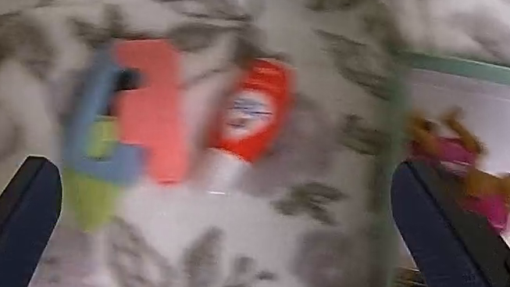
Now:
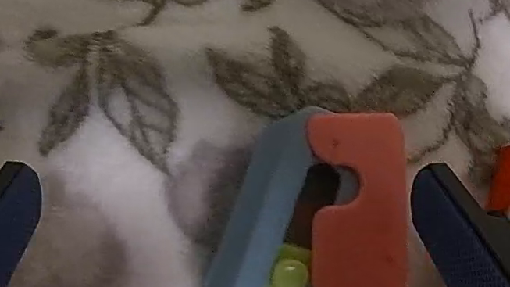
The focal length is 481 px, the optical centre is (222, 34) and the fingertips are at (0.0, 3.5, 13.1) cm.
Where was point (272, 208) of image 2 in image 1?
[95, 96]
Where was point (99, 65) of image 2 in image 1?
[12, 29]
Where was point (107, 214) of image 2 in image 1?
[14, 110]
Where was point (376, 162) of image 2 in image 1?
[156, 66]
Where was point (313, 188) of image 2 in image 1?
[118, 82]
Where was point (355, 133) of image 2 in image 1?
[143, 50]
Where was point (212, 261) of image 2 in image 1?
[66, 129]
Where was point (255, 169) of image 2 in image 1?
[91, 78]
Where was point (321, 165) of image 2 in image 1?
[123, 69]
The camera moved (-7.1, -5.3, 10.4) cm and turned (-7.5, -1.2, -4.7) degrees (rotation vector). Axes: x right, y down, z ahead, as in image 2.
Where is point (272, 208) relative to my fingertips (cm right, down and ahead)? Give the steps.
Same point in image 1: (95, 96)
Lens distortion: small
Without the rotation = (95, 96) rotated by (7.5, 1.2, 4.7) degrees = (105, 23)
Parallax in y = 23 - 208 = -185 px
Pixels from centre = 23 - 34 = -11 px
Depth = (focal length * move down - pixels from centre * move ahead) / parallax = (481 * (-5.3) - (-11) * 10.4) / (-185) = (-2549.3 - (-114.4)) / (-185) = -2434.9 / (-185) = 13.2 cm
Right of the camera ≈ 1.4 cm
Down from the camera ≈ 5.0 cm
From the fingertips = (right, down, depth) - fingertips = (1.4, 5.0, 13.2) - (0.0, 3.5, 13.1) = (1.4, 1.5, 0.1) cm
Is that point where the fingertips would close? maybe
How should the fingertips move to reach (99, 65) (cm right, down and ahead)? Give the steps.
Same point in image 1: (12, 29)
Lens distortion: large, but it has little effect on this depth
Without the rotation = (12, 29) rotated by (7.5, 1.2, 4.7) degrees = (25, -51)
Parallax in y = -51 - 65 = -116 px
Pixels from centre = -51 - 34 = -85 px
Depth = (focal length * move down - pixels from centre * move ahead) / parallax = (481 * (-5.3) - (-85) * 10.4) / (-116) = (-2549.3 - (-884)) / (-116) = -1665.3 / (-116) = 14.4 cm
Right of the camera = (x - centre x) * depth / focal length = (99 - 222) * 14.4 / 481 = -3.7 cm
Down from the camera = (y - centre y) * depth / focal length = (65 - 34) * 14.4 / 481 = 0.9 cm
From the fingertips = (right, down, depth) - fingertips = (-3.7, 0.9, 14.4) - (0.0, 3.5, 13.1) = (-3.7, -2.6, 1.3) cm
Is that point where the fingertips would close? no
